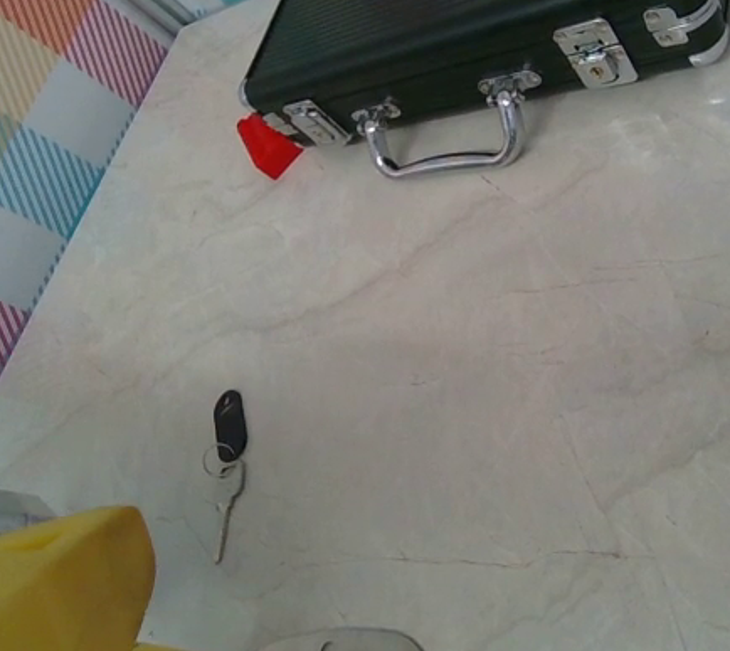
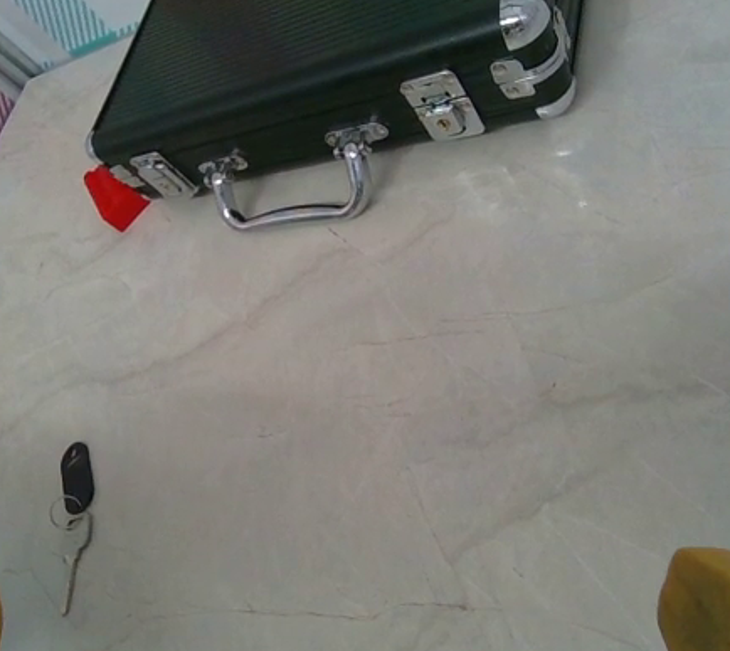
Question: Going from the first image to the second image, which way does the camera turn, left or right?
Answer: Right.

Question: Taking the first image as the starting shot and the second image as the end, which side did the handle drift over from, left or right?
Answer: Right.

